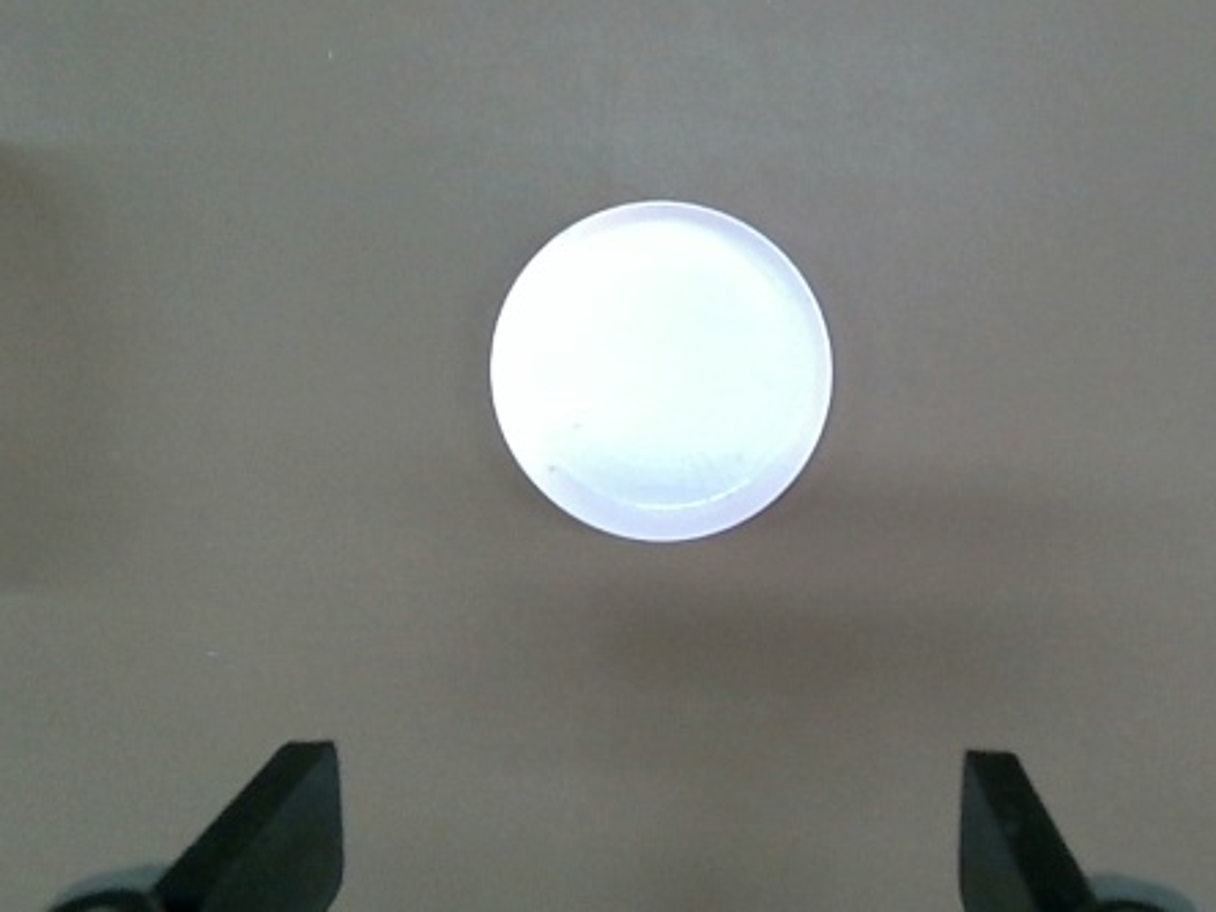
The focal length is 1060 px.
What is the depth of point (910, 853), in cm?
62.1
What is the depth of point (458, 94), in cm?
57.5
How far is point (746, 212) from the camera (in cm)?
57.9
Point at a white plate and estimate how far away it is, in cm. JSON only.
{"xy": [661, 376], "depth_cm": 58.6}
